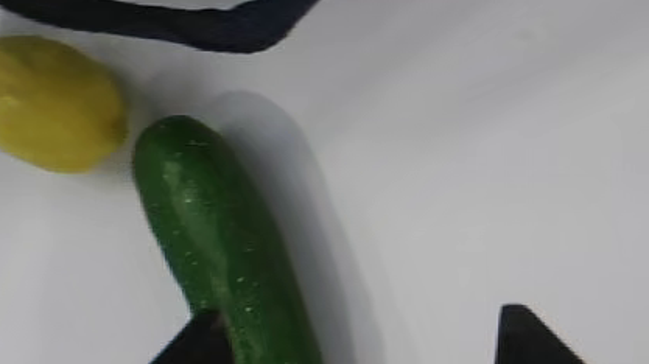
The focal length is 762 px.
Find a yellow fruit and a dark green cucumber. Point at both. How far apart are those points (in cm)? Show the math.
Yellow fruit: pixel (41, 104), depth: about 30.2 cm
Dark green cucumber: pixel (221, 244), depth: about 28.8 cm
Difference in the image plane: about 9.1 cm
Depth difference = 30.2 - 28.8 = 1.4 cm
Distance = sqrt(difference in the image plane^2 + depth difference^2) = sqrt(9.1^2 + 1.4^2) = 9.2 cm
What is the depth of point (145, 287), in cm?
33.0
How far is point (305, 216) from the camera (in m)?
0.321
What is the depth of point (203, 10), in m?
0.330
